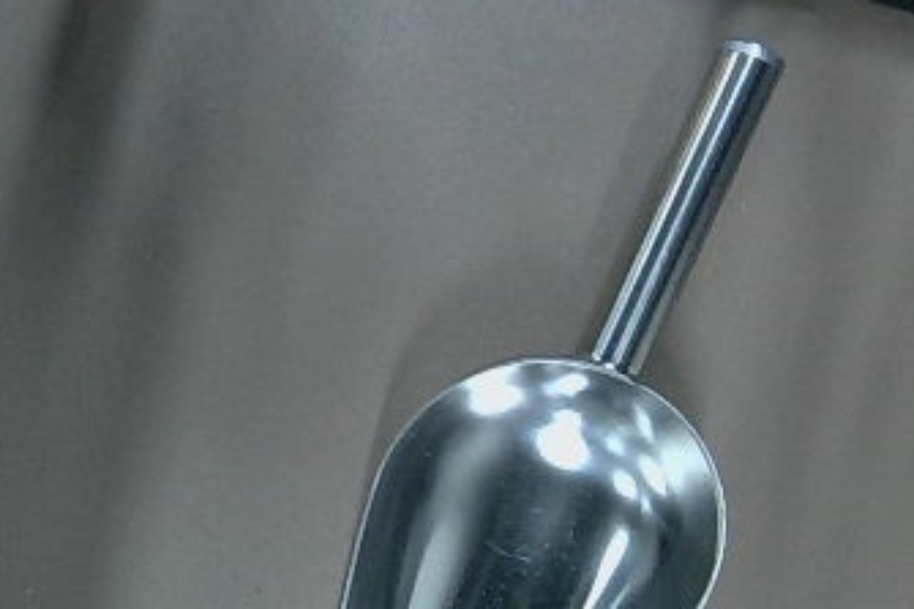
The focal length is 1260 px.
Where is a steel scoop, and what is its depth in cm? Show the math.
Position in the image: (530, 591)
Endpoints: (484, 371), (723, 533)
Apparent size = √((723 - 484)² + (533 - 371)²) = 289 px
Actual size ≈ 7.9 cm
Distance from the camera = focal length · actual size / apparent size = 1260 · 7.9 / 289 = 34.4 cm
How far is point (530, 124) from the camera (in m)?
0.387
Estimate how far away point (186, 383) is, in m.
0.381
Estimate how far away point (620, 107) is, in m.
0.388
